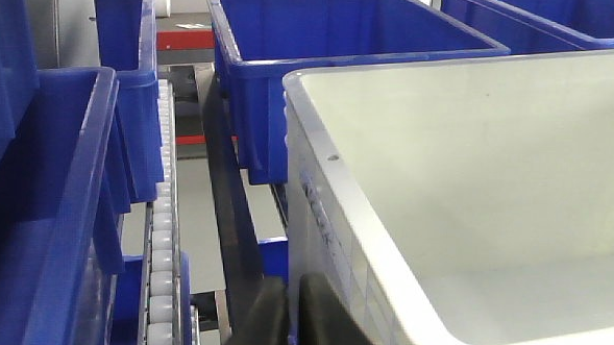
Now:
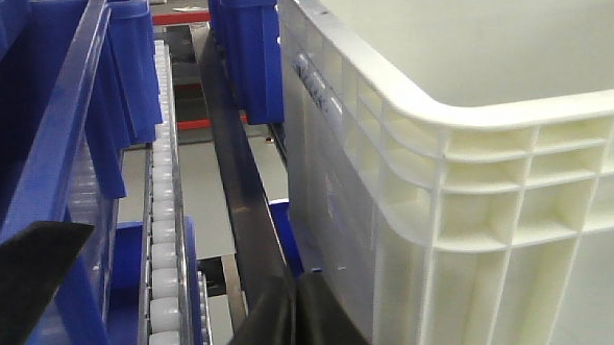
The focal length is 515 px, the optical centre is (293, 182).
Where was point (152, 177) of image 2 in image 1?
[151, 242]
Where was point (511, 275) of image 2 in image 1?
out of view
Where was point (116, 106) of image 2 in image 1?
[118, 175]
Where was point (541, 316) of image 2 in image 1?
out of view
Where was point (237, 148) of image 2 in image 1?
[237, 216]
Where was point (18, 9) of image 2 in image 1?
[25, 82]
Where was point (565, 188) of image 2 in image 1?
out of view
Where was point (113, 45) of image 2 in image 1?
[119, 114]
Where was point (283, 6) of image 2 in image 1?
[292, 122]
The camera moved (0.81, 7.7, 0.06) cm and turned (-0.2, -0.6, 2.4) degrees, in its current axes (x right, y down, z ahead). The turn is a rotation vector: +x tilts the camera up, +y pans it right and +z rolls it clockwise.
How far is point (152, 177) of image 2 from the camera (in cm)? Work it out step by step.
In image 1: (151, 242)
Lens distortion: small
With the camera's turn undone = (151, 242) rotated by (0.2, 0.6, -2.4) degrees = (159, 246)
Parallax in y = 246 - 177 = 69 px
Pixels from centre = 246 - 182 = 64 px
Depth = (focal length × move down - pixels from centre × move ahead) / parallax = (515 × 7.7 - 64 × 0.06) / 69 = (3965.5 - 3.84) / 69 = 3961.66 / 69 = 57.4 cm
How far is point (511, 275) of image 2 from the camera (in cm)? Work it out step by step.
In image 1: out of view, so can't triangulate
Estimated depth ≈ 20.6 cm
